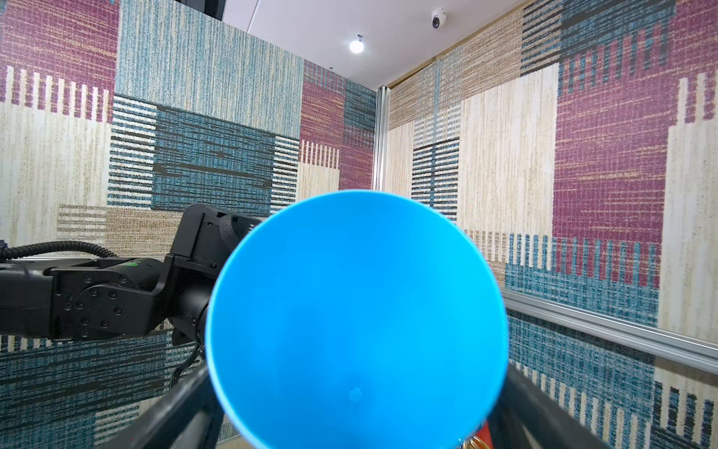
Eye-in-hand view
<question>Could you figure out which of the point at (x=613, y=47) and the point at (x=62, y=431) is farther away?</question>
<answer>The point at (x=62, y=431).</answer>
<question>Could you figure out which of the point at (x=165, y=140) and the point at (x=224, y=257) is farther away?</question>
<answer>The point at (x=165, y=140).</answer>
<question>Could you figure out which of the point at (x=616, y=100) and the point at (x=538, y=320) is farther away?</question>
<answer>The point at (x=538, y=320).</answer>
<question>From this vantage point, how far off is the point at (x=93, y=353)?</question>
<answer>20.1 inches.</answer>
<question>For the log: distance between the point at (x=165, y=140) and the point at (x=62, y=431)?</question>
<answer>22.6 inches.</answer>
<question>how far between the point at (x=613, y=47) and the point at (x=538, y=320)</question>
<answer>17.9 inches.</answer>
